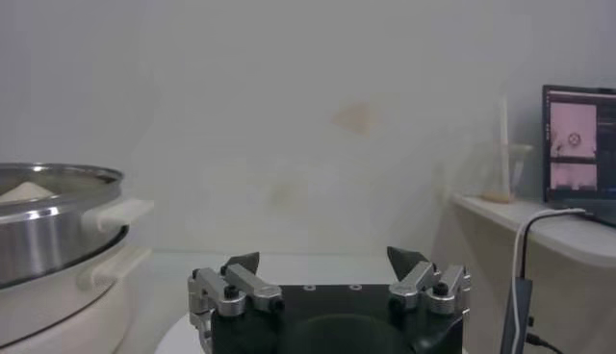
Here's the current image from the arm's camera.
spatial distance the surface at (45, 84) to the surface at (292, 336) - 78.6 cm.
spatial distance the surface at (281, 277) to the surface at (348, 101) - 39.6 cm.
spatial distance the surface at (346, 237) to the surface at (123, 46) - 62.7 cm.
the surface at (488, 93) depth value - 71.8 cm.
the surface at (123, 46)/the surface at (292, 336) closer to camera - The surface at (292, 336).
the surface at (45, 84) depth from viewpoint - 64.1 cm.
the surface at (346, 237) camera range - 74.5 cm.
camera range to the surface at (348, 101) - 69.3 cm.
